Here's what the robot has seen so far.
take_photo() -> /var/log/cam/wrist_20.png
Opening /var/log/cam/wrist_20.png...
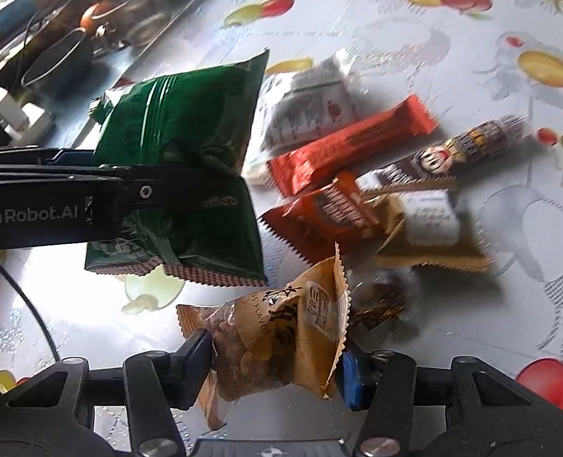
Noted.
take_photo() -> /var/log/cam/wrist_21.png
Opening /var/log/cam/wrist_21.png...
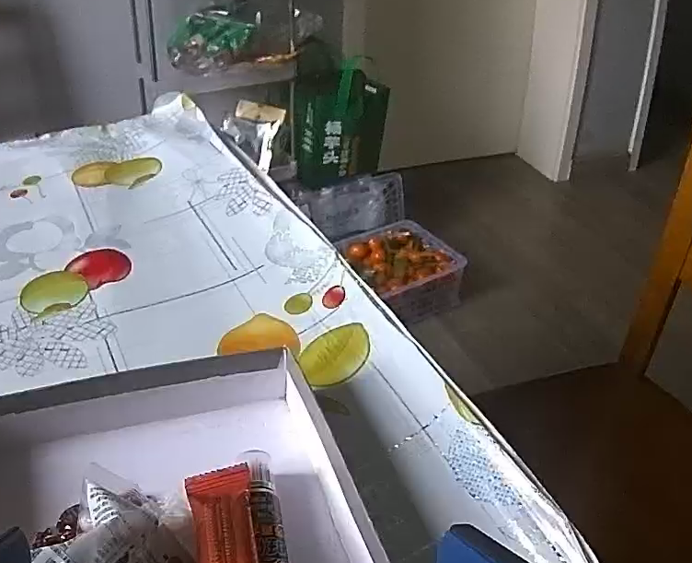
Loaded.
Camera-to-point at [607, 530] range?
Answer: 715 mm
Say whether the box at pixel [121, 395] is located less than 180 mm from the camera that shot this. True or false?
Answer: false
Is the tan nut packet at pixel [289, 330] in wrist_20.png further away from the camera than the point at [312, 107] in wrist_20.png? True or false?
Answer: false
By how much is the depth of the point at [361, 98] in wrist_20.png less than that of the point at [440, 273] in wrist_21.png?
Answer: 1383 mm
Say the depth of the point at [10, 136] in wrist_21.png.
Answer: 1451 mm
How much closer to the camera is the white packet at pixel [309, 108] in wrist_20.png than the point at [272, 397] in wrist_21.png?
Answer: 121 mm
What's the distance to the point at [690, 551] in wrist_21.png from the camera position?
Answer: 690 mm
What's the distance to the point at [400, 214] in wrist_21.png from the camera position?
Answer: 1841 mm
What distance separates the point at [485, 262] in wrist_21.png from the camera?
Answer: 1907 mm
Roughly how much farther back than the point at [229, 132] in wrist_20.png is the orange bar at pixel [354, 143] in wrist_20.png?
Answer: 72 mm
